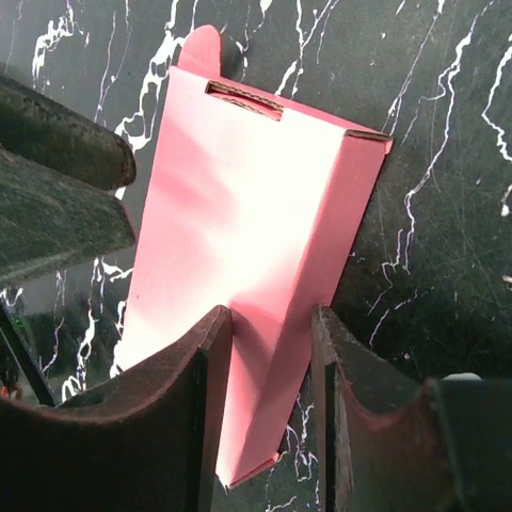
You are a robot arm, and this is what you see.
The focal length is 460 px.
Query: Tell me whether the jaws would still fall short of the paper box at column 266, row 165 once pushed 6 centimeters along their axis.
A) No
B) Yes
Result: A
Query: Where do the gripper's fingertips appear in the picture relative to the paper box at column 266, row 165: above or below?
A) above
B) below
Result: B
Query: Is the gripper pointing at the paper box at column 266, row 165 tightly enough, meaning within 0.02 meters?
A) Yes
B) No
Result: B
